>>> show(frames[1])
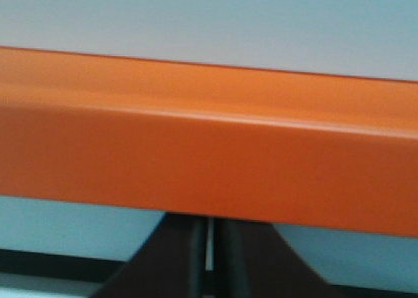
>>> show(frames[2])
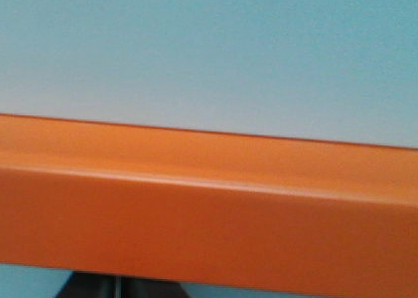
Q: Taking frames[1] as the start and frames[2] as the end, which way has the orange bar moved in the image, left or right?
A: left
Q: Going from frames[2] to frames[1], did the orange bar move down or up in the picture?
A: up
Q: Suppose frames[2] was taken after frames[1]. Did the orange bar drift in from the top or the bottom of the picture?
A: the top
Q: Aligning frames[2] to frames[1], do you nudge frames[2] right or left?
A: right
